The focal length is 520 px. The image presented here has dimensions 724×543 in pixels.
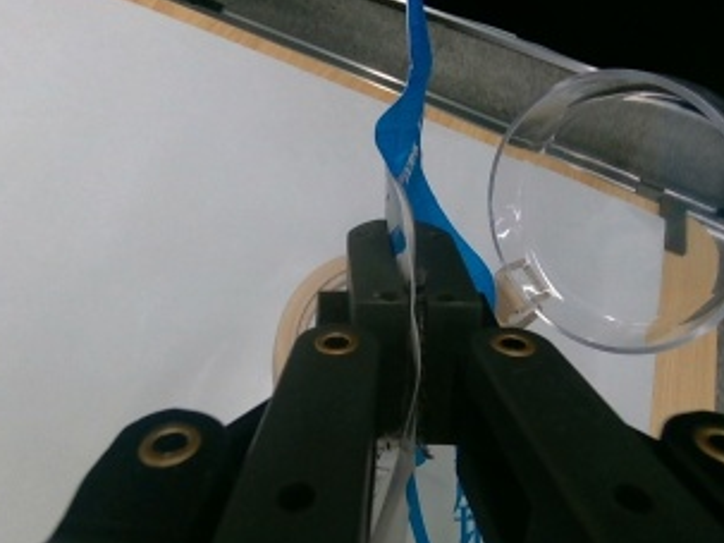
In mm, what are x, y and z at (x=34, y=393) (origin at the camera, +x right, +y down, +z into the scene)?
(-150, 56, 235)

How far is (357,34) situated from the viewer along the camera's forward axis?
1.35m

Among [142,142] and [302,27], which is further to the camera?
[302,27]

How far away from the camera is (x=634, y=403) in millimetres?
285

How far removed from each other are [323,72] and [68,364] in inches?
9.58

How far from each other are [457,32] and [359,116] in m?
1.15

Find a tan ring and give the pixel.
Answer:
(297, 312)

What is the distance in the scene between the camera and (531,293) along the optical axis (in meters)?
0.18

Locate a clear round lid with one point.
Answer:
(632, 206)

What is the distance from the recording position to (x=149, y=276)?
0.27 meters

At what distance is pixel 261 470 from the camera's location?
0.05m

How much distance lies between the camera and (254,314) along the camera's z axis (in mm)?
271

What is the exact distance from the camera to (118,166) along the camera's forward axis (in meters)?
0.30

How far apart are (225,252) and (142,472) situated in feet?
0.78

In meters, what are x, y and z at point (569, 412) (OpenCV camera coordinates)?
(0.026, 0.017, 0.063)

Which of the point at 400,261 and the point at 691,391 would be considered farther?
the point at 691,391

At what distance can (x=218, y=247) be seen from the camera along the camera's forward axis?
0.933ft

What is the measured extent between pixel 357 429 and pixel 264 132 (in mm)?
291

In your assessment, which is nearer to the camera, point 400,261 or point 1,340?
point 400,261
